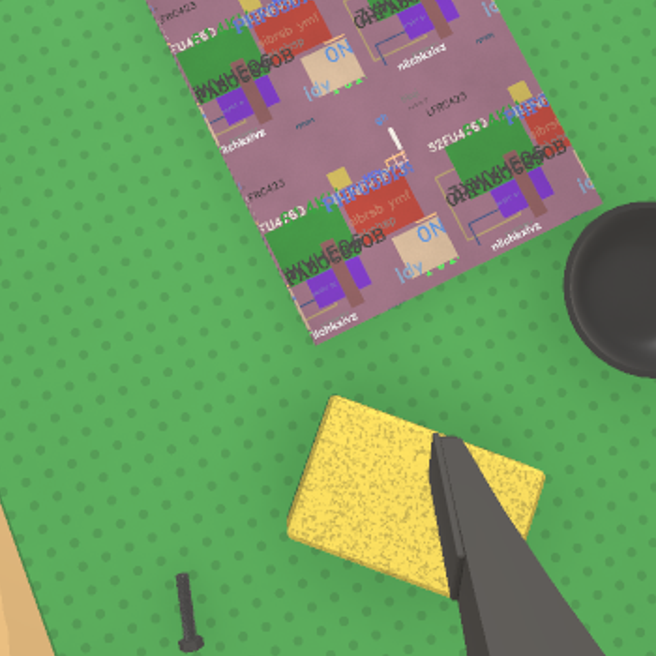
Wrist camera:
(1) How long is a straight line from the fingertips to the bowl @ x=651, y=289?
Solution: The gap is 12.4 inches.
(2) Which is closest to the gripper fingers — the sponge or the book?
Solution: The sponge — that one's closer.
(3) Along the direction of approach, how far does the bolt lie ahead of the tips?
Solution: Roughly 5.0 inches.
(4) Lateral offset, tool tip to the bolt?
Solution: Close to 1.2 inches left.
